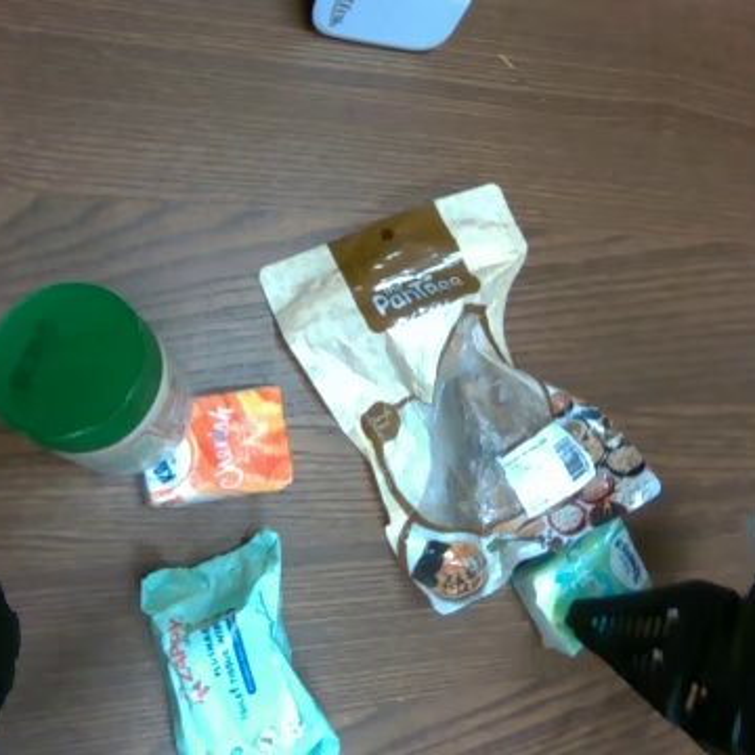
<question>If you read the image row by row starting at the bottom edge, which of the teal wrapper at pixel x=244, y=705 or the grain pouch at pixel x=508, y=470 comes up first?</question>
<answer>The teal wrapper</answer>
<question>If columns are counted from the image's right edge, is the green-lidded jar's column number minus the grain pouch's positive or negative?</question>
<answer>Positive</answer>
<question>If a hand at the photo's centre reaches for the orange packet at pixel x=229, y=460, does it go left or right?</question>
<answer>Left</answer>
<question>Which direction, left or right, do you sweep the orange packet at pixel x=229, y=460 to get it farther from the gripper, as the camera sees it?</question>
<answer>Left</answer>
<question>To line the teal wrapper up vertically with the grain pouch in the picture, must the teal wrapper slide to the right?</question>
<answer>Yes</answer>
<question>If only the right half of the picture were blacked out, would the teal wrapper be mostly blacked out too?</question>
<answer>No</answer>
